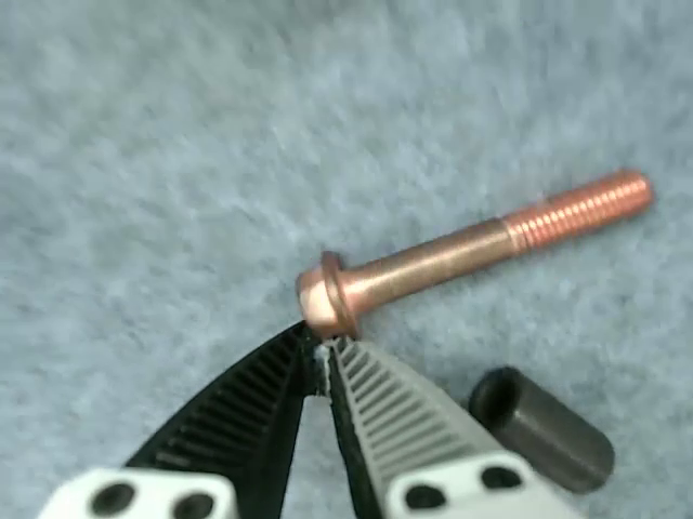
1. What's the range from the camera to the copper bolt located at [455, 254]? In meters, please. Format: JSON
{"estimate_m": 0.104}
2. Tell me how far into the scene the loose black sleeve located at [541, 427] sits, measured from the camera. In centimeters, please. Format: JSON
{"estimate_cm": 11.7}
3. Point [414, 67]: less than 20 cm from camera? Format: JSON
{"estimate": true}
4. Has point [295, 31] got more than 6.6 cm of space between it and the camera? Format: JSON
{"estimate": true}
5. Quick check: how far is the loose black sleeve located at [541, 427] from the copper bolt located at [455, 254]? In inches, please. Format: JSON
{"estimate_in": 1.9}
